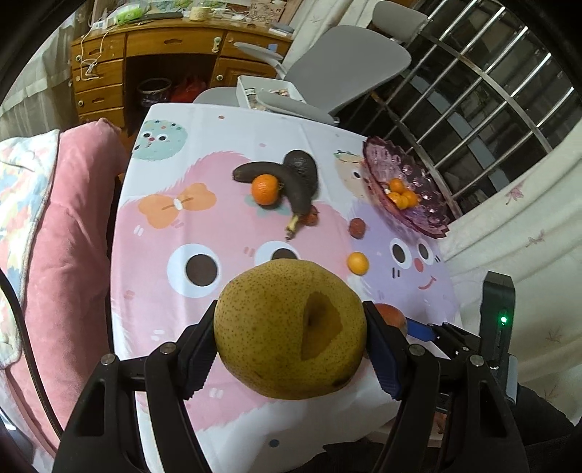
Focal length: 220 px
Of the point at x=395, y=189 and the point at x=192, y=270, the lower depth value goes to the point at x=192, y=270.
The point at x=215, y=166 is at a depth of 330 mm.
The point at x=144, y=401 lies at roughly 163 mm from the camera.
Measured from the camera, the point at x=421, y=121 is 597 mm away.
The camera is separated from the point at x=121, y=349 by 178 mm.
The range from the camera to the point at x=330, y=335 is 82 mm.
